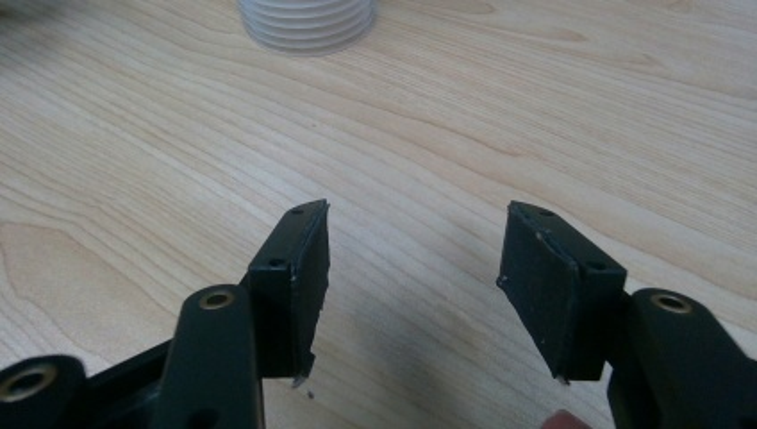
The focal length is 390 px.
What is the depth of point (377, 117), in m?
0.168
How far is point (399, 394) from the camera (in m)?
0.110
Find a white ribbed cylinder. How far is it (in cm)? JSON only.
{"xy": [307, 22], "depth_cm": 17.8}
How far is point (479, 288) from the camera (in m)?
0.127
